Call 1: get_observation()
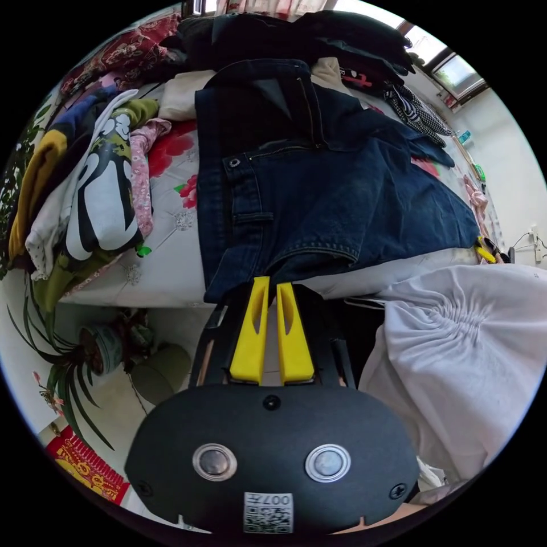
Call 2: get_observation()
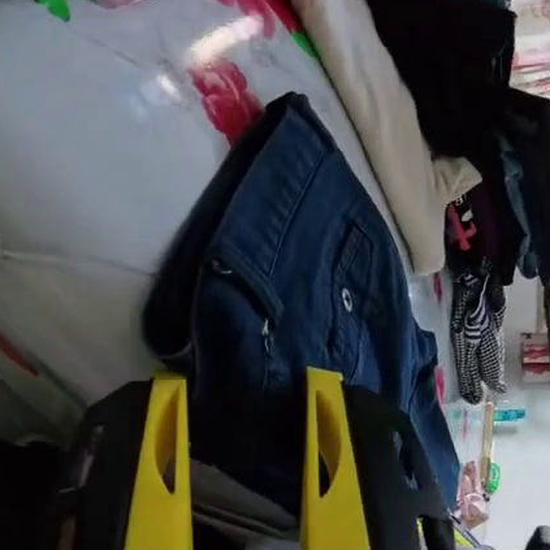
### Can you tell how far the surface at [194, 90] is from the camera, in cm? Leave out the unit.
20.1

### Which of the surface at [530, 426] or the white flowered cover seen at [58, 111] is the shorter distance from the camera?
white flowered cover seen at [58, 111]

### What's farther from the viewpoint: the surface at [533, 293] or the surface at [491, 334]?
surface at [533, 293]

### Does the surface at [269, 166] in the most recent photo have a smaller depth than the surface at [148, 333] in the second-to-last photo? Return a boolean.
True

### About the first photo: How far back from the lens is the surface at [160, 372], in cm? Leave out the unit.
56.4

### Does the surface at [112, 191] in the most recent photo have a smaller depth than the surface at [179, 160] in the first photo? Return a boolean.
True

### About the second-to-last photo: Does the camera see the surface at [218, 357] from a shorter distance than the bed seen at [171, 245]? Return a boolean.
True

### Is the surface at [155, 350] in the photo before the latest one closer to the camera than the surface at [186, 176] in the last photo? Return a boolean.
False

